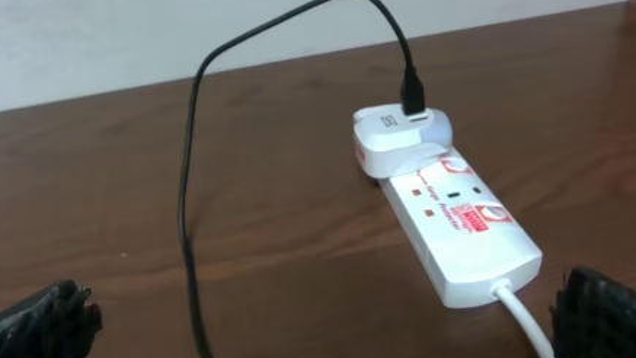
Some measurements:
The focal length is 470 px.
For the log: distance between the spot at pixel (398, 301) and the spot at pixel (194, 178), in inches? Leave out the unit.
8.6
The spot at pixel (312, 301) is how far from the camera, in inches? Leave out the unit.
11.7
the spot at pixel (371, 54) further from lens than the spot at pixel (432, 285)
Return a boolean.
true
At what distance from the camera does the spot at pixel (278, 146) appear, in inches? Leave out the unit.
17.5
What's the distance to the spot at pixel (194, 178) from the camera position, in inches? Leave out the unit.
16.5
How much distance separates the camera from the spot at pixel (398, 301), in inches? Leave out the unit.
11.4
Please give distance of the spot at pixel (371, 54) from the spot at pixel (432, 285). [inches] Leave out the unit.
14.7
